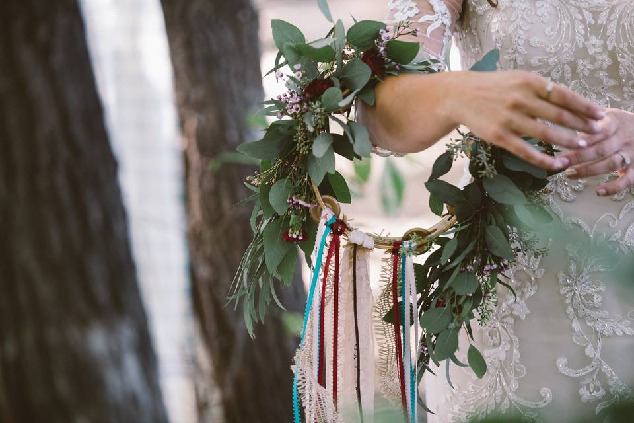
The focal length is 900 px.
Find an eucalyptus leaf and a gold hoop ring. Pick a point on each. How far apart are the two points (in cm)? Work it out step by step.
Eucalyptus leaf: at (275, 244), depth ~ 94.8 cm
Gold hoop ring: at (376, 238), depth ~ 92.6 cm
Difference in the image plane ~ 10.5 cm
Depth difference = 94.8 - 92.6 = 2.2 cm
Distance = sqrt(difference in the image plane**2 + depth difference**2) = sqrt(10.5**2 + 2.2**2) = 10.7 cm
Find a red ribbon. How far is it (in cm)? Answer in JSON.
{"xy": [331, 249], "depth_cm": 92.0}
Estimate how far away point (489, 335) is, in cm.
101.3
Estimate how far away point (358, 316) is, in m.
0.920
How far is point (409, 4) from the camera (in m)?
0.999
